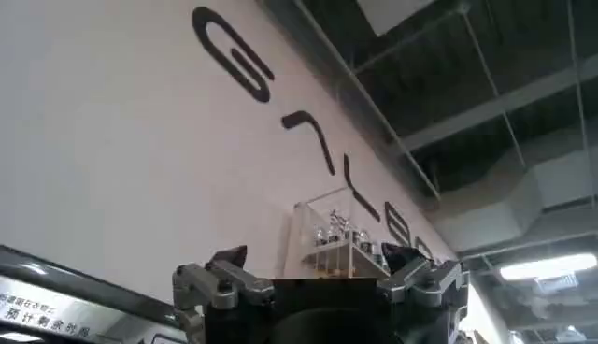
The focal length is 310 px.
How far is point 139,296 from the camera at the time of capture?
0.561 feet

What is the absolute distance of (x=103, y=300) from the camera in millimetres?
156

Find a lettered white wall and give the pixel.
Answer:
[103, 159]

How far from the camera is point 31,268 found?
140 mm

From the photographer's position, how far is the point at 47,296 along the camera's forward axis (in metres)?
0.14

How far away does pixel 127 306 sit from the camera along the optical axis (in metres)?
0.16

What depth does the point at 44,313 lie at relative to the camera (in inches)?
5.41

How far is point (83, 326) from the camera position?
0.15 meters

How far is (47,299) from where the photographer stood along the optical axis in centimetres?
14.0
